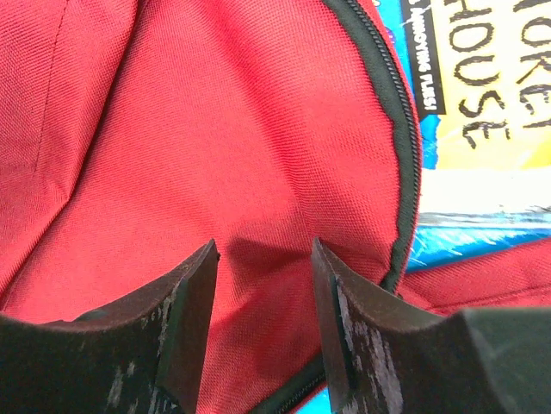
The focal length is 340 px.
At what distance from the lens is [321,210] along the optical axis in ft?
0.46

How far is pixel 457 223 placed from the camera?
0.496 ft

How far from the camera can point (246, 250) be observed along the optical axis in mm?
166

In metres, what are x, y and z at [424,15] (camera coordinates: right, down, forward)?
(0.060, -0.079, 0.137)

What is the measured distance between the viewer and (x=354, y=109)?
127 mm

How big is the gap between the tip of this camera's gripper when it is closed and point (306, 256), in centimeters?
2.1

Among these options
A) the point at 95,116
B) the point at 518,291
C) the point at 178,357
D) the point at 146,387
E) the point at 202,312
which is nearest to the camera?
the point at 146,387

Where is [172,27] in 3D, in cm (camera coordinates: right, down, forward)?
(-4.9, -8.4, 15.6)

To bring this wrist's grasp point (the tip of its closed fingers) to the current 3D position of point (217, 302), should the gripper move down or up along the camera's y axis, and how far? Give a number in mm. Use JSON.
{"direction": "down", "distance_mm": 28}

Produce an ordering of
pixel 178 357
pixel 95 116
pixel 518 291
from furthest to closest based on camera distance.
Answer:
pixel 95 116 > pixel 518 291 > pixel 178 357

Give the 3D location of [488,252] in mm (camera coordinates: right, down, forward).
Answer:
(94, 19, 149)

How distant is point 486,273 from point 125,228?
7.18 inches

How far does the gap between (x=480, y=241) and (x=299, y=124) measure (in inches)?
3.79

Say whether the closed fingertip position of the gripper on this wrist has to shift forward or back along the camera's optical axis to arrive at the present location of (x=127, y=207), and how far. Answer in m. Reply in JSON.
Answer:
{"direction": "forward", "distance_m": 0.034}

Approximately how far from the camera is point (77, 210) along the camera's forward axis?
0.627 feet

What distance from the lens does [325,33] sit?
12.3cm

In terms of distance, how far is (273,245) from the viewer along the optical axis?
0.16 meters

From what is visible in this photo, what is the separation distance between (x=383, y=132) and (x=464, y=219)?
0.199 ft

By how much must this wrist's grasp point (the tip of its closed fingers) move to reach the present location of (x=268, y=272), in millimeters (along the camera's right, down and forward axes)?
(1, 11, 16)

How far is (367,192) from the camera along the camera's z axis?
0.418 feet

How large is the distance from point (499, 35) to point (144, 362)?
16.2 cm

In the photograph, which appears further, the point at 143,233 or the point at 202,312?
the point at 143,233

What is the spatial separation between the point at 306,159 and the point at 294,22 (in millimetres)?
51

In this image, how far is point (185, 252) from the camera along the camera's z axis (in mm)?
181

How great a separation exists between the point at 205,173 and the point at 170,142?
2.3cm

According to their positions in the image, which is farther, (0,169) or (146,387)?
(0,169)

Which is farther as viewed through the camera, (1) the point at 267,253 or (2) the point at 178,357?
(1) the point at 267,253
